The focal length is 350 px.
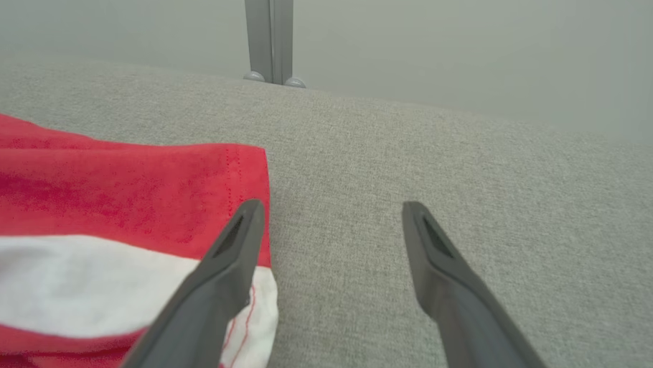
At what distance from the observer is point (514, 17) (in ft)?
1.633

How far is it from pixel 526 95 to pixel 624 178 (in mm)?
365

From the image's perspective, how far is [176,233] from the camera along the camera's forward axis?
140 mm

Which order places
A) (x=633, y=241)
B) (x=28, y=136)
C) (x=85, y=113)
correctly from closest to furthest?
(x=28, y=136), (x=633, y=241), (x=85, y=113)

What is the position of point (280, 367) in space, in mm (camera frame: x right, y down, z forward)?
(-17, 66, 129)

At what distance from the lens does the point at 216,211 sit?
15.1 cm

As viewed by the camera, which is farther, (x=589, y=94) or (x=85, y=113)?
(x=589, y=94)

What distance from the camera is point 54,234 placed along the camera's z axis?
11.7 cm

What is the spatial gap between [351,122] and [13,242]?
0.693 ft

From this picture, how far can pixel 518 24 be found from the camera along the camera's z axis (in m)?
0.501

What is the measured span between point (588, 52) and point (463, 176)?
1.477 ft

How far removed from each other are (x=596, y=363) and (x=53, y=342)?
19.2 cm

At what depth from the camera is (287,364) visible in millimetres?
130

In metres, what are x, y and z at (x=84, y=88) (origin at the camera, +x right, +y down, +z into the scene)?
(-0.195, -0.077, 0.280)

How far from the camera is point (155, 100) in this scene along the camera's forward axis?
0.879 ft

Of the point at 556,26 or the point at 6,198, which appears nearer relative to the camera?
the point at 6,198

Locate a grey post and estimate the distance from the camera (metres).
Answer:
[262,4], 0.544 metres

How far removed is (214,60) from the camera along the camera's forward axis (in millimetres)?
611
